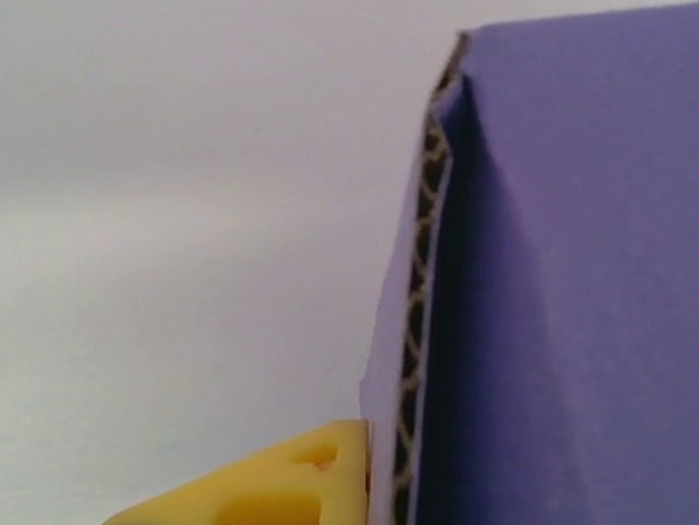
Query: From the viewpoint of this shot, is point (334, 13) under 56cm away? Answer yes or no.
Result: Yes
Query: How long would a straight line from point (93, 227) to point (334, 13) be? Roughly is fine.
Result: 12cm
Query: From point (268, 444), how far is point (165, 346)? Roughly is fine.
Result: 5cm
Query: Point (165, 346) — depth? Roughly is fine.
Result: 23cm
